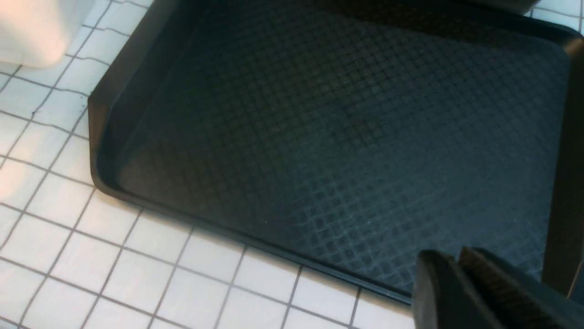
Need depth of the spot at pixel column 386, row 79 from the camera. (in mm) 401 mm
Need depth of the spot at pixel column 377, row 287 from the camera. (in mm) 310 mm
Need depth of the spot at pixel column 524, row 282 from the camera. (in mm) 93 mm
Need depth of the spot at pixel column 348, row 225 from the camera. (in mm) 340 mm
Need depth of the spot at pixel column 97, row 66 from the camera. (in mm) 420 mm
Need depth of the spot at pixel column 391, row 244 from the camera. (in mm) 332 mm
